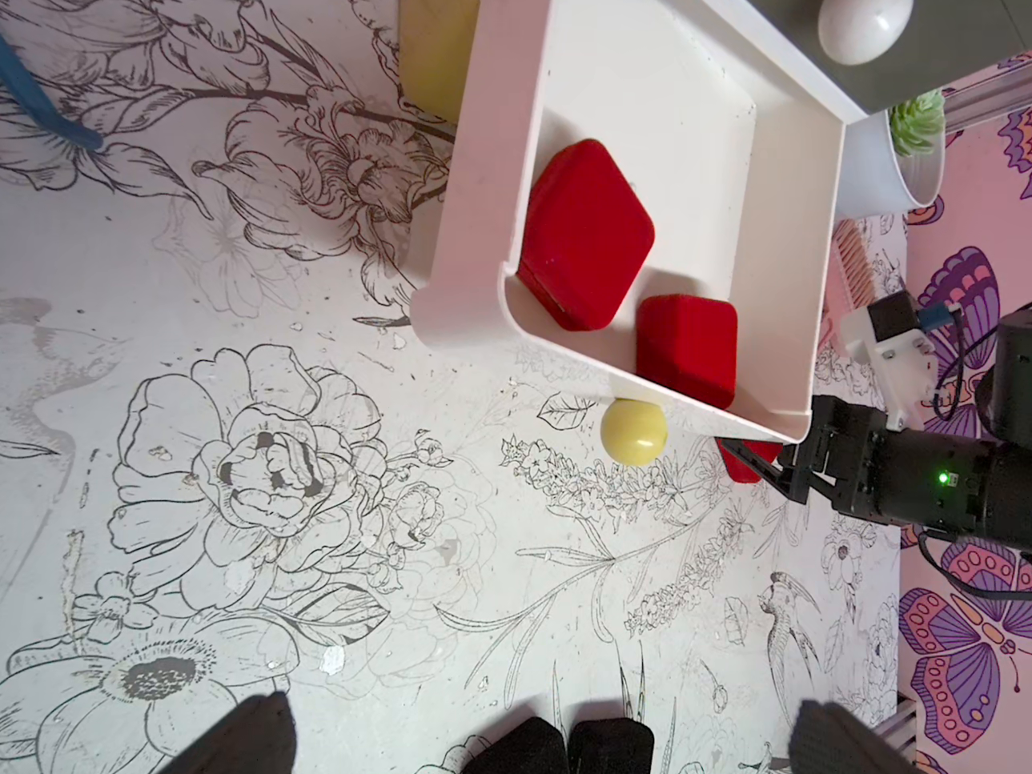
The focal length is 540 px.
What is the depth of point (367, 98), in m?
0.26
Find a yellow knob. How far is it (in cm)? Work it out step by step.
Pixel: (632, 431)
Opposite edges: (601, 429), (667, 437)
Span in the image = √((667 - 601)² + (437 - 429)²) = 66 px
Real span ≈ 2.8 cm
Depth = focal length · real span / span in the image = 540 · 2.8 / 66 = 22.9 cm
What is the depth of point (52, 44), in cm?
19.2
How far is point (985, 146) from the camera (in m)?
0.70
